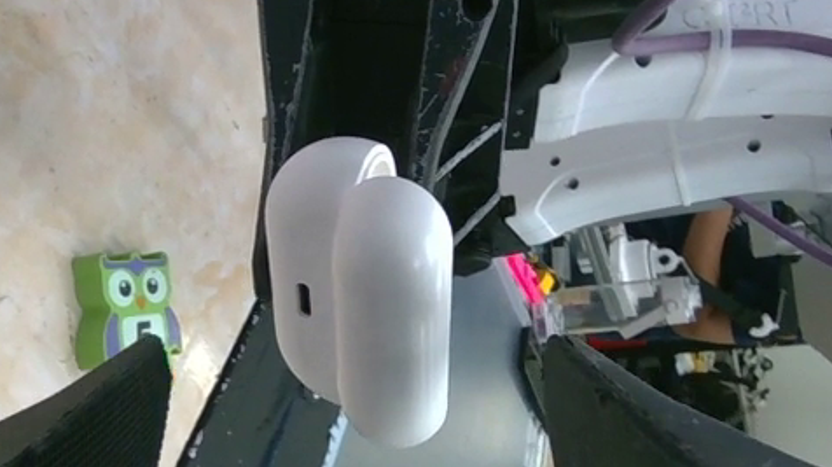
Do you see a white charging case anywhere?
yep

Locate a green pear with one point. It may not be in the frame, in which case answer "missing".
missing

